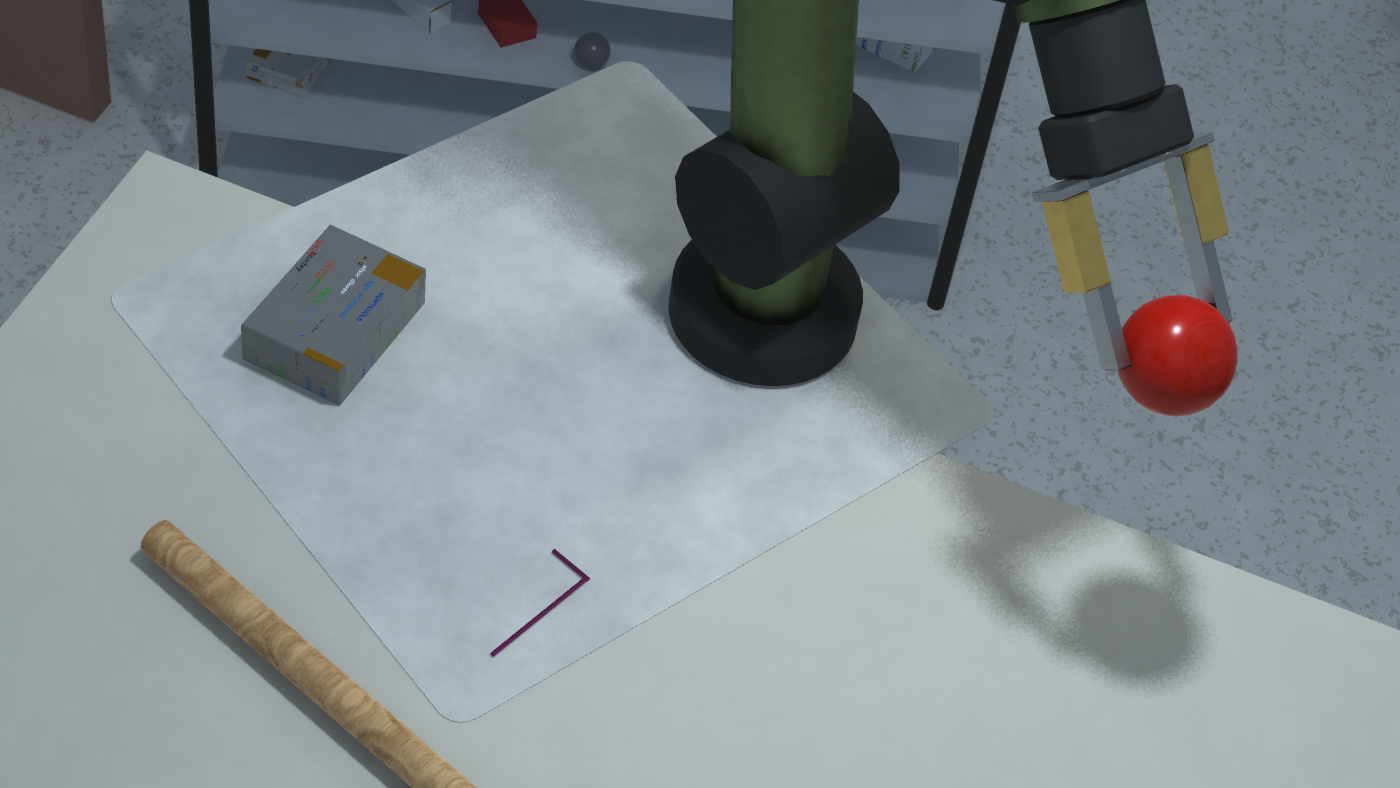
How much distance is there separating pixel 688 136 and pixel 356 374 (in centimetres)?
34.5

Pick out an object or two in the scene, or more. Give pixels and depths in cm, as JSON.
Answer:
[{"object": "hex key", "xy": [550, 606], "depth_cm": 159.5}]

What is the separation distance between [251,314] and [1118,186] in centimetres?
167.5

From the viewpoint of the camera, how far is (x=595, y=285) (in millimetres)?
1778

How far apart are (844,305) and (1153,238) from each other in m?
1.414

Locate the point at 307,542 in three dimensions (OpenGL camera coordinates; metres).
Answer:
(-0.249, -0.094, -1.610)

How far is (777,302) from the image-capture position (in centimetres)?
170.7

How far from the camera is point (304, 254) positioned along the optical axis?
1718mm

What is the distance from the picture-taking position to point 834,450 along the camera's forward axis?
5.594 ft

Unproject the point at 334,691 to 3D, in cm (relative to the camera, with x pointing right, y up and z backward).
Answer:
(-21.8, -17.8, -151.3)

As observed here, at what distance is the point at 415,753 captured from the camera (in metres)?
1.491

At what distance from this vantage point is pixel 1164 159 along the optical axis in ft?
4.758

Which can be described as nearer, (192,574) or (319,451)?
(192,574)

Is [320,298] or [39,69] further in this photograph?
[39,69]

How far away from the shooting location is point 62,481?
5.317 ft

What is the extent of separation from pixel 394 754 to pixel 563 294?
0.404m

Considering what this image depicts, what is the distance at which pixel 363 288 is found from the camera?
1704 millimetres

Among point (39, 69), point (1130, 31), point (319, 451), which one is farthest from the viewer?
point (39, 69)
